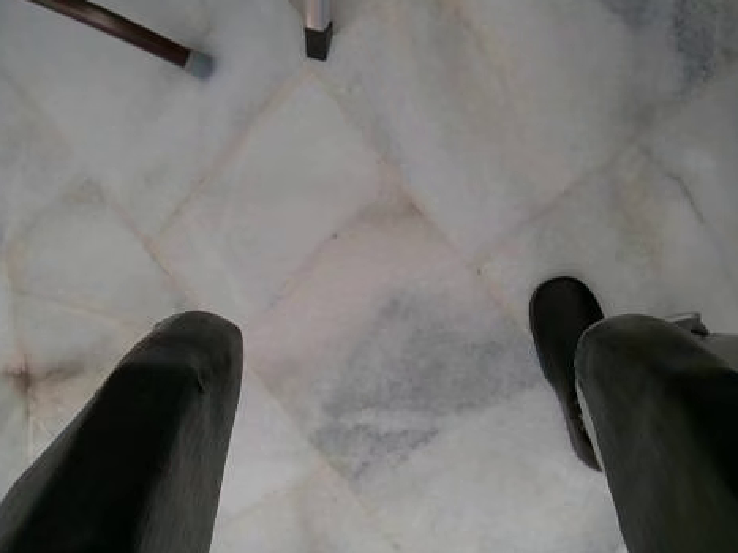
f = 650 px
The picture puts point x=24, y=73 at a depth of 0.714 m.
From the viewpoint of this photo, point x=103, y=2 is 0.696 m away.
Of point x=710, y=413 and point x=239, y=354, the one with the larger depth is point x=239, y=354.
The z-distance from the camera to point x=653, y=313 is 0.624 m.
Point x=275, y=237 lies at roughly 0.673 m from the camera.
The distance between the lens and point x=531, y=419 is 0.639 m.
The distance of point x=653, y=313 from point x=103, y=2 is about 0.656 m.
